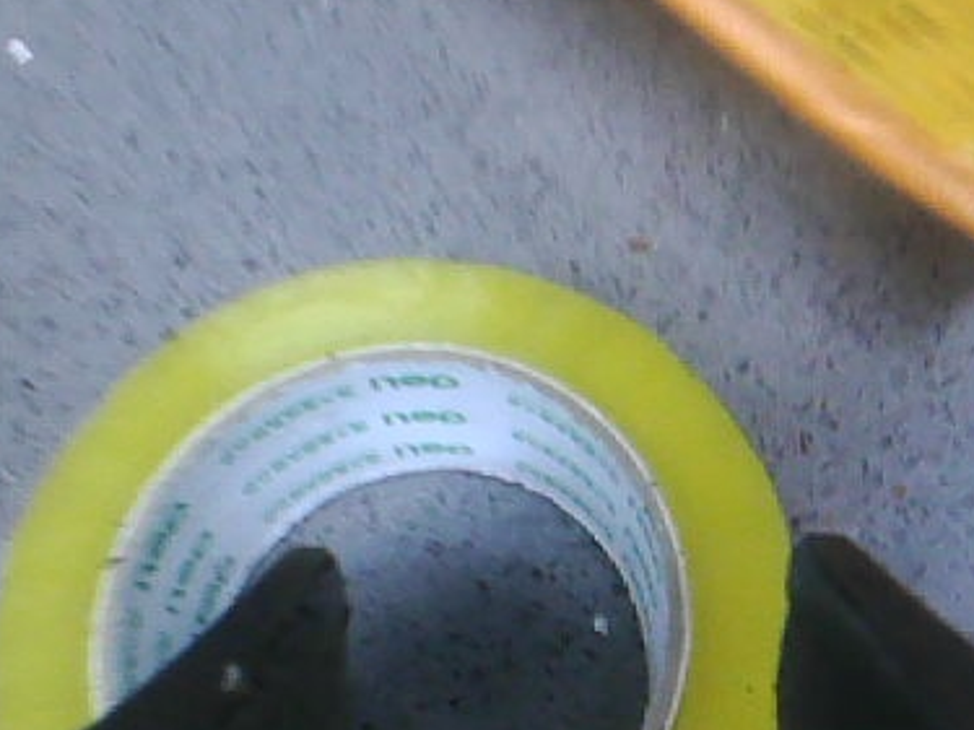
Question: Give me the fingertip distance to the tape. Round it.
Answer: 9 centimeters

